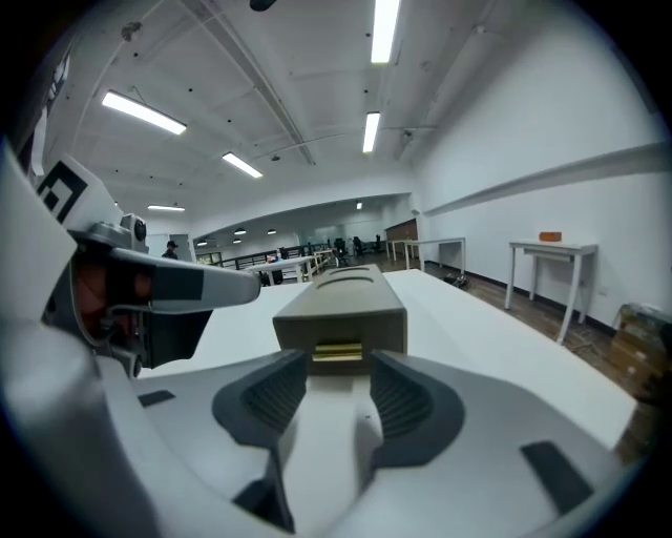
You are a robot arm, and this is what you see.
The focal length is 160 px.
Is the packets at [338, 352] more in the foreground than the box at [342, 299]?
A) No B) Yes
B
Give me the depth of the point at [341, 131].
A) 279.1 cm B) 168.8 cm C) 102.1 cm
A
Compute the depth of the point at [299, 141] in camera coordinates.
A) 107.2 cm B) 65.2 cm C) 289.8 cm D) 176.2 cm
C
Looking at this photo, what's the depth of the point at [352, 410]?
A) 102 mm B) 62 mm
A
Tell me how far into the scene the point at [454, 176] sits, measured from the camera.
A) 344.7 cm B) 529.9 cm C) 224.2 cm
C
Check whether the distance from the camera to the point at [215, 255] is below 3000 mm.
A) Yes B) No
B
